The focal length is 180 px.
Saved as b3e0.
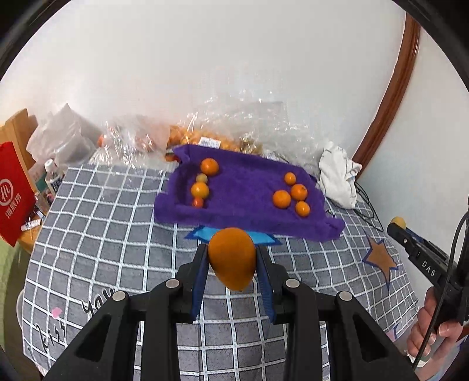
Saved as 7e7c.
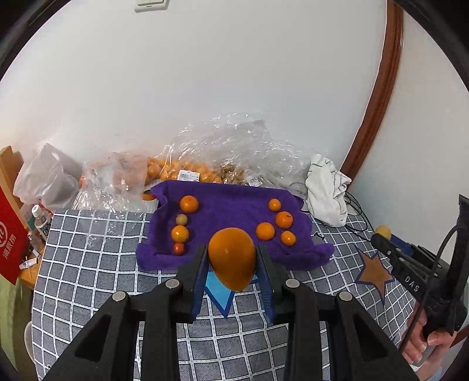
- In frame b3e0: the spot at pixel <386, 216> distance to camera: 20.0 inches.
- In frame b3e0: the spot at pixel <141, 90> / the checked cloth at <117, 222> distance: 15.9 inches.
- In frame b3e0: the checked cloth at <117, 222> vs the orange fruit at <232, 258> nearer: The orange fruit.
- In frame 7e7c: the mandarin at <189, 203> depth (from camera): 15.0 inches.
